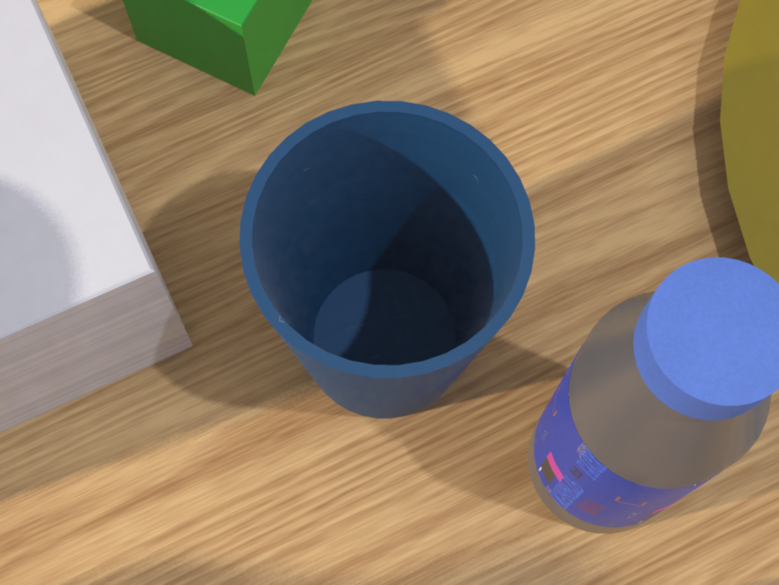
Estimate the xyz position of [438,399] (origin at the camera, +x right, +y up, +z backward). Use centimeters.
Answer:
(1.5, -3.2, -37.6)

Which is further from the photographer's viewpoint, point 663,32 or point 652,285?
point 663,32

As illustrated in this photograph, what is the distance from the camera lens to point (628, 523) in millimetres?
344

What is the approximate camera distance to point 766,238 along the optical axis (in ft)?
1.242

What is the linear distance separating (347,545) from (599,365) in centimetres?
12.3

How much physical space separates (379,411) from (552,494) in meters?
0.054

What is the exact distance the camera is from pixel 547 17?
16.43 inches

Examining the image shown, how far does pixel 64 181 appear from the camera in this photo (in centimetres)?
32.0

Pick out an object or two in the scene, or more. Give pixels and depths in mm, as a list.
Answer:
- bottle (659, 397): 249 mm

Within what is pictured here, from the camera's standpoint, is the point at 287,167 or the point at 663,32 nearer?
the point at 287,167

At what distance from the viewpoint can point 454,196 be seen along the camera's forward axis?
1.084 feet

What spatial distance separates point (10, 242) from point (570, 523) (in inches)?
6.92

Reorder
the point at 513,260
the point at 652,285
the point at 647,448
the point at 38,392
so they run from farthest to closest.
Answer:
the point at 652,285, the point at 38,392, the point at 513,260, the point at 647,448

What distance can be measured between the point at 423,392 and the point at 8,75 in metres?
0.138

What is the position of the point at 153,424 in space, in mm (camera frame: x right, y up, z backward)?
(-71, -40, -373)

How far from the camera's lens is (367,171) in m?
0.330

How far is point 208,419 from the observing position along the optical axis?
0.373 m

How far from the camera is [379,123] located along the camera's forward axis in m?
0.310
